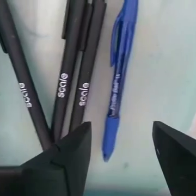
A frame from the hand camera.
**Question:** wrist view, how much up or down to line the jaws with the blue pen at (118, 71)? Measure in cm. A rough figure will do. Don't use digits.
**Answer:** up three centimetres

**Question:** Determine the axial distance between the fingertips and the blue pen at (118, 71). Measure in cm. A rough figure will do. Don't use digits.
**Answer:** three centimetres

